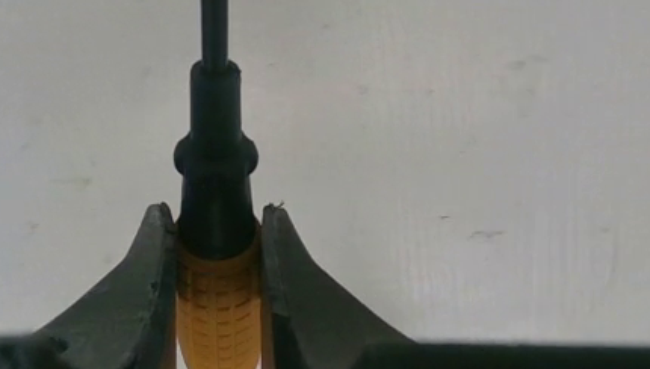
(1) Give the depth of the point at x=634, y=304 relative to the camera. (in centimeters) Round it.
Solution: 39 cm.
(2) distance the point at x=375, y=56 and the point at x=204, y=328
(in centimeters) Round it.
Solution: 19 cm.
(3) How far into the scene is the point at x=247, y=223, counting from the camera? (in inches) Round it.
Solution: 5 in.
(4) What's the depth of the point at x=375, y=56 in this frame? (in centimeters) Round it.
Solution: 30 cm.
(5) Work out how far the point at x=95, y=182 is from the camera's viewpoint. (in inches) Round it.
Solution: 13 in.
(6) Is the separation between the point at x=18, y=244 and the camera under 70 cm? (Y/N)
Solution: Y.
